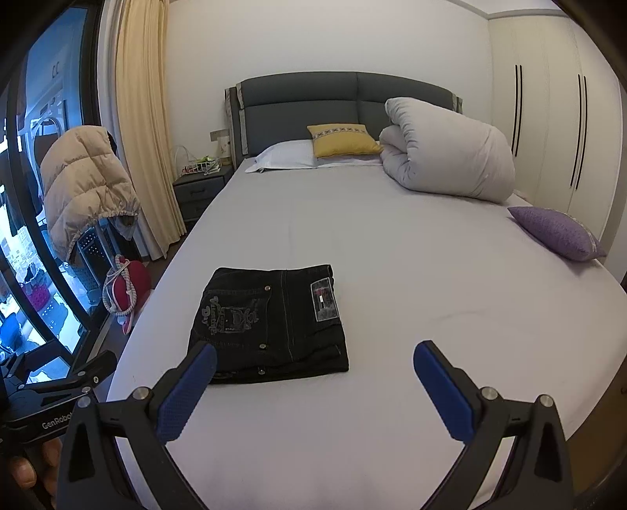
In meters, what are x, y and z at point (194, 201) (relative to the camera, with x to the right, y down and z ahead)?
(-1.104, -0.642, 1.895)

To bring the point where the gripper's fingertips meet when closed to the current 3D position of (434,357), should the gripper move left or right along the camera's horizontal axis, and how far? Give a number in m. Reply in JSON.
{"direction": "right", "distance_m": 0.050}

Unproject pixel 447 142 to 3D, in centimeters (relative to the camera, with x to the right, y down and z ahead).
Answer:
(54.2, -54.7, 79.9)

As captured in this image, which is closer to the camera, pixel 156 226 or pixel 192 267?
pixel 192 267

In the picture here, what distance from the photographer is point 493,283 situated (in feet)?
1.53

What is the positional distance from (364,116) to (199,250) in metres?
1.79

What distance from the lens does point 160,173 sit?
1569 millimetres

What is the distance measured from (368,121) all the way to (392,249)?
1.70 metres

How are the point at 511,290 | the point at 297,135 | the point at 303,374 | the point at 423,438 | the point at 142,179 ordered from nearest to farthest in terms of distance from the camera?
the point at 423,438
the point at 303,374
the point at 511,290
the point at 142,179
the point at 297,135

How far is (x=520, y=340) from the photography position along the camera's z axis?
12.98 inches

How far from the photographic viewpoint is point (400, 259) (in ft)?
1.82

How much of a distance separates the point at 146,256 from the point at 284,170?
145.7 cm

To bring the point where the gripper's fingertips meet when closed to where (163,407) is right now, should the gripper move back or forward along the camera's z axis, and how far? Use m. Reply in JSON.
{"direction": "back", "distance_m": 0.072}

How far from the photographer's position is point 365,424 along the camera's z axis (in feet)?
0.87

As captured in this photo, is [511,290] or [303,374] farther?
[511,290]

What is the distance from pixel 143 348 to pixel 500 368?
66.8cm

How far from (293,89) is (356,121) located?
59.6 centimetres

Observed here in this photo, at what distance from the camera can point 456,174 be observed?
865mm

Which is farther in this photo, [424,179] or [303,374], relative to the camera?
[424,179]

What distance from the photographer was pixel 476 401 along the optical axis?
6.2cm

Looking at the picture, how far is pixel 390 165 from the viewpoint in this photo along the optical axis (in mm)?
1160

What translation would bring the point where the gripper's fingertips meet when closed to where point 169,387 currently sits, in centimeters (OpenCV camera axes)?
(-5.4, 0.4, -6.2)

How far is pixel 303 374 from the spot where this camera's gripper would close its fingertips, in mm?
235

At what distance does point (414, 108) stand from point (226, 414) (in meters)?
1.23

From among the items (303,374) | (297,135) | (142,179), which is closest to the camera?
(303,374)

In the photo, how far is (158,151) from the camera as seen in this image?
1.50 m

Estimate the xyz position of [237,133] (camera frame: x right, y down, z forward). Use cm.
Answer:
(-68.6, -118.2, 172.8)
